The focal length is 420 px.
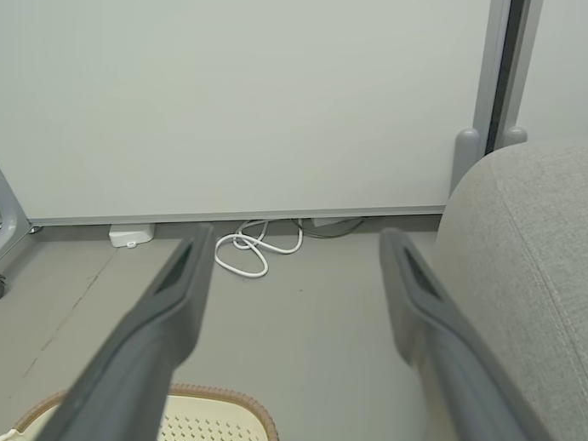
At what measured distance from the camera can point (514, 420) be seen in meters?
0.061

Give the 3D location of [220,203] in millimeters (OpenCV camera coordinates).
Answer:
(-151, -35, 854)

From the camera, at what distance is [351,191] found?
81.4 centimetres

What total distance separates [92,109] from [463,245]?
26.66 inches

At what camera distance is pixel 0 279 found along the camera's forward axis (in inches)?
32.40

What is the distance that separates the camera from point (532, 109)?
68.7 cm

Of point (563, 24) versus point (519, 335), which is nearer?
point (519, 335)

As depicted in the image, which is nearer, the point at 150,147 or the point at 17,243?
the point at 150,147

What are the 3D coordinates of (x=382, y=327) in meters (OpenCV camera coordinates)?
(0.146, 0.177, 0.684)

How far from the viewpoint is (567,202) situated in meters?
0.339

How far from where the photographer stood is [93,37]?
678mm

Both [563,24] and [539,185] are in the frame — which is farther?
[563,24]

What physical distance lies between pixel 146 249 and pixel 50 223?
0.226 metres

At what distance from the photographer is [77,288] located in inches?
32.78

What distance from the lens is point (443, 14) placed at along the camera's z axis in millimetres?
614

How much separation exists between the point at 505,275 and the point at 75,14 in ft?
2.375

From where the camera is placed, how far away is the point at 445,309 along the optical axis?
0.080 m

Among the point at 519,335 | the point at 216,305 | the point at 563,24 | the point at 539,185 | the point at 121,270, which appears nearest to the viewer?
the point at 519,335

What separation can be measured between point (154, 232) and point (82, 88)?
352 mm

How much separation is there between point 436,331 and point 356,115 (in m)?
0.681

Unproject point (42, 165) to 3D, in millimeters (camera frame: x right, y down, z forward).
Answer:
(-509, -111, 834)

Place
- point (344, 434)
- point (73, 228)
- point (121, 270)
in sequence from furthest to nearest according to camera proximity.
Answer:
point (73, 228), point (121, 270), point (344, 434)

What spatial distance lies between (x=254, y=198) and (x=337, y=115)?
24.2 centimetres
